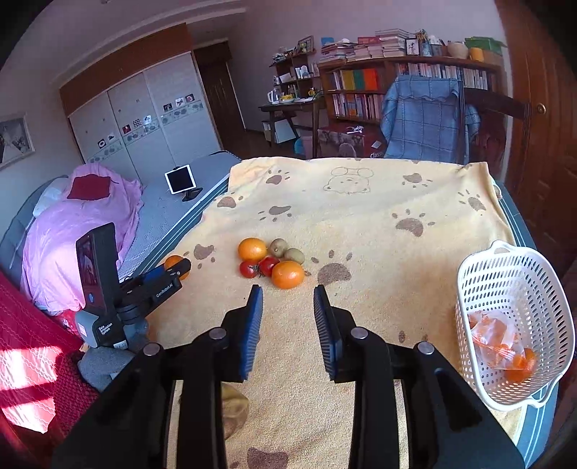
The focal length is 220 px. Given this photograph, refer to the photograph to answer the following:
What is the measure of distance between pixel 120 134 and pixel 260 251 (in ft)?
12.58

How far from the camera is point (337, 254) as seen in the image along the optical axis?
31.3cm

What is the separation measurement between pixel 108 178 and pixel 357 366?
2.41 metres

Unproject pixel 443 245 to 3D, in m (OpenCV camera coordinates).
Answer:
(0.231, 0.013, 0.265)

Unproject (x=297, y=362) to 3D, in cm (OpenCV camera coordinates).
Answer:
(1.3, 13.6, 21.2)

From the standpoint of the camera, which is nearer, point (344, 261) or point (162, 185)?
point (344, 261)

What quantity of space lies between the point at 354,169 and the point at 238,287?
0.36 meters

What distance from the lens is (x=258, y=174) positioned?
0.57 metres

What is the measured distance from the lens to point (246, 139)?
4290mm

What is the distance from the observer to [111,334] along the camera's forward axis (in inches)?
5.84

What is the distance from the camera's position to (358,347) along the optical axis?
0.07 meters

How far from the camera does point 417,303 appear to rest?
22.2cm

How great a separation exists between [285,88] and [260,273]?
3.02 metres

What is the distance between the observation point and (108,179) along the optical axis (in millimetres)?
1595

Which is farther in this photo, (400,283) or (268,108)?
(268,108)

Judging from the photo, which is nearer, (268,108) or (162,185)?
(162,185)

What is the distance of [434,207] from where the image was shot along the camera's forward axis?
32.2 centimetres

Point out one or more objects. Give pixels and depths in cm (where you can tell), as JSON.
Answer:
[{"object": "banana", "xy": [234, 404], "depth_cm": 15.4}, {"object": "white plastic basket", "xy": [512, 281]}]
